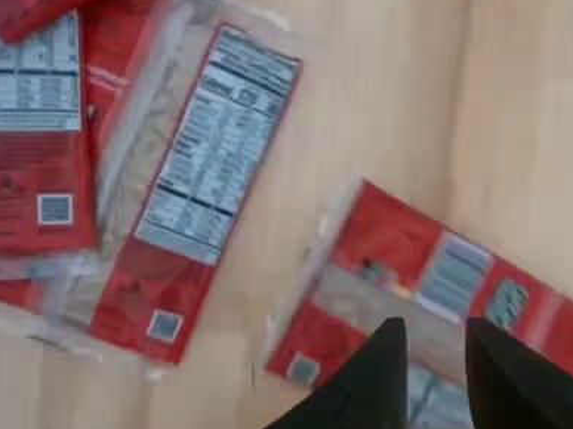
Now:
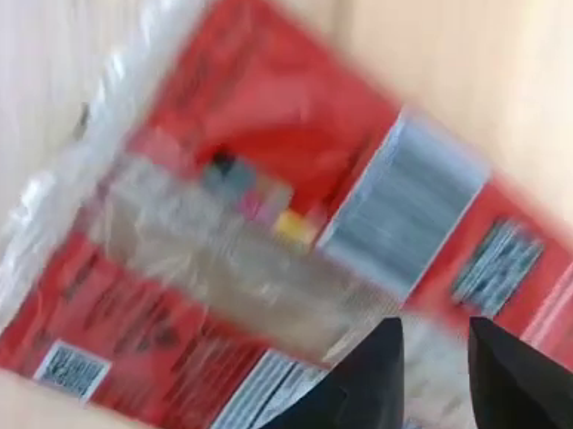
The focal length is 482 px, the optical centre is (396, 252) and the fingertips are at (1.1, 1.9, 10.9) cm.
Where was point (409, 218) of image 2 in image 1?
[456, 281]
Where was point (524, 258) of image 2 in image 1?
[519, 297]
